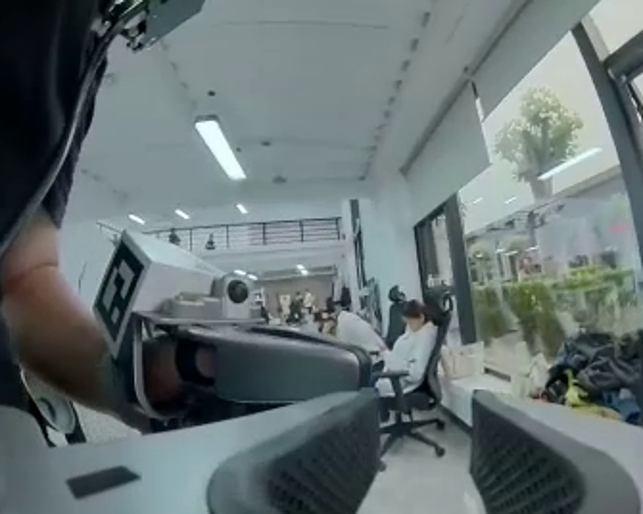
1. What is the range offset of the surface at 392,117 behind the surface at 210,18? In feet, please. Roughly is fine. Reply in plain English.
It's 3 ft farther away.
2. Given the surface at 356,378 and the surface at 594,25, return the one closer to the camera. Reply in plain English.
Looks like the surface at 356,378.
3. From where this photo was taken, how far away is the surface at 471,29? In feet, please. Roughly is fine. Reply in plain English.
Maybe 4 ft.
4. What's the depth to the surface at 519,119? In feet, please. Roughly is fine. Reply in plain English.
4 ft.
